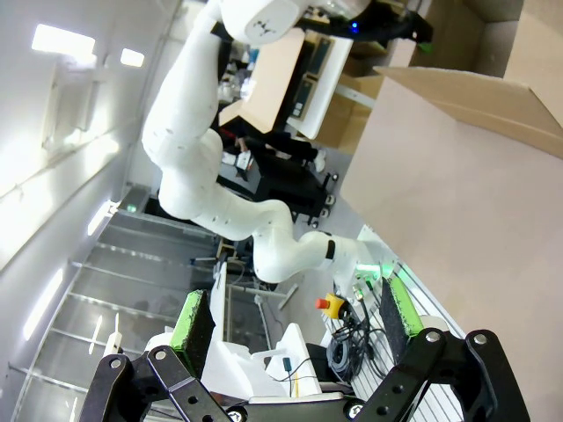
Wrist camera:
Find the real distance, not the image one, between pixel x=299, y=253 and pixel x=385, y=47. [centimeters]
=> About 232.0cm
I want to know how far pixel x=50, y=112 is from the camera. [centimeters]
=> About 195.4cm
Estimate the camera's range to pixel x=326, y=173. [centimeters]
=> About 307.2cm
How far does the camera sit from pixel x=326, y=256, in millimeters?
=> About 883mm
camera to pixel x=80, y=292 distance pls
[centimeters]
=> About 307.1cm
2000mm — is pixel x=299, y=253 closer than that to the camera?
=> Yes
